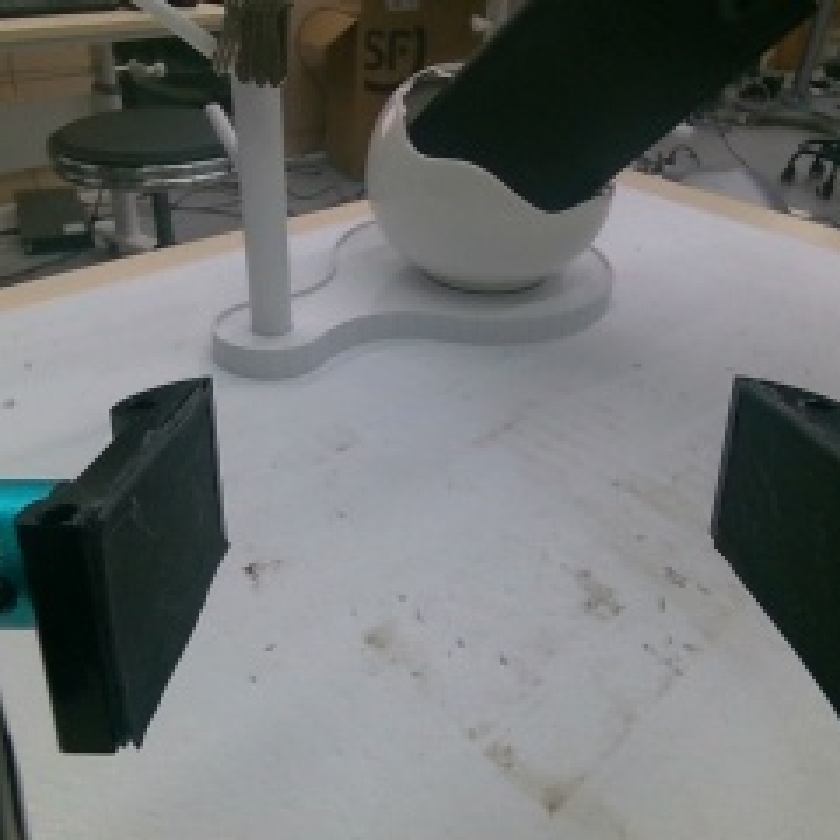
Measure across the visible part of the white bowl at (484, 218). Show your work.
Real size ≈ 12.0 cm
Opposite edges: (379, 120), (561, 268)
Size in the image = √((561 − 379)² + (268 − 120)²) = 235 px
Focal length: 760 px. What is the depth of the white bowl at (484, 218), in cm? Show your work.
Depth = focal length × real size ÷ size in the image = 760 × 12.0 ÷ 235 = 38.8 cm
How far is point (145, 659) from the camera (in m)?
0.08
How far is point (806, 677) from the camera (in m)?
0.23
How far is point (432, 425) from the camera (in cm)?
33.5
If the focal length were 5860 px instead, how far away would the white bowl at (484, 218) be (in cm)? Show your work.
Depth = focal length × real size ÷ size in the image = 5860 × 12.0 ÷ 235 = 299.2 cm
